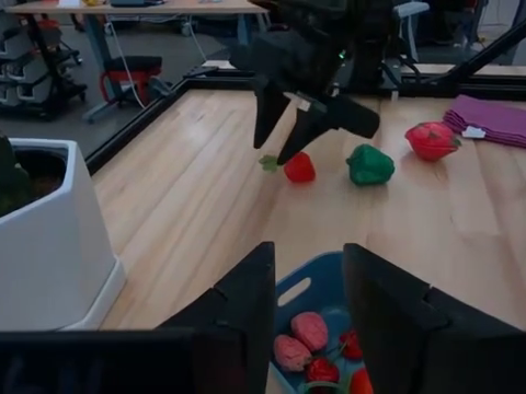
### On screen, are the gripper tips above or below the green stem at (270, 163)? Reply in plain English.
The gripper tips appear below the green stem at (270, 163) in the image.

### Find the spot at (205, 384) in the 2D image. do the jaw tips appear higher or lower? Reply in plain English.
The jaw tips are higher in the 2D image.

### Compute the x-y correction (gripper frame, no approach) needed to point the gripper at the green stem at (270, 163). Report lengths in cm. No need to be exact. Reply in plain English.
It's 2 cm to the left and 6 cm down.

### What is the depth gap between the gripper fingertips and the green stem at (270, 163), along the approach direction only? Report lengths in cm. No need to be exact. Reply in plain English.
Estimated 35 cm.

